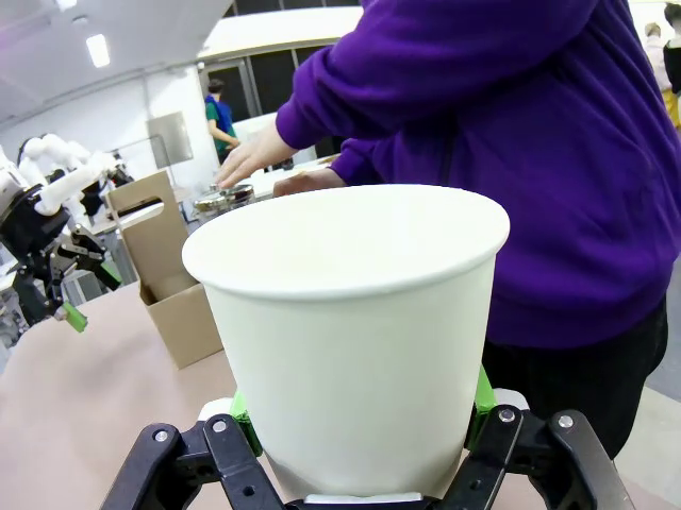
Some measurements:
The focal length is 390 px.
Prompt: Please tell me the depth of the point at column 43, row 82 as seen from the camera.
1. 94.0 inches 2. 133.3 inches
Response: 2

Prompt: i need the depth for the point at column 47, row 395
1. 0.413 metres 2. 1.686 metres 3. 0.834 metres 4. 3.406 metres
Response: 1

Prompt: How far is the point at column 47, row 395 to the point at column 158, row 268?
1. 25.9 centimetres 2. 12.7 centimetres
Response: 1

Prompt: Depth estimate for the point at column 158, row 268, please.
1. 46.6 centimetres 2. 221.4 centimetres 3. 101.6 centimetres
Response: 1

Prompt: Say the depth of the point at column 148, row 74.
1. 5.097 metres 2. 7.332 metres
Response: 1

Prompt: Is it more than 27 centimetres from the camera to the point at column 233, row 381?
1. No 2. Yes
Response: 2

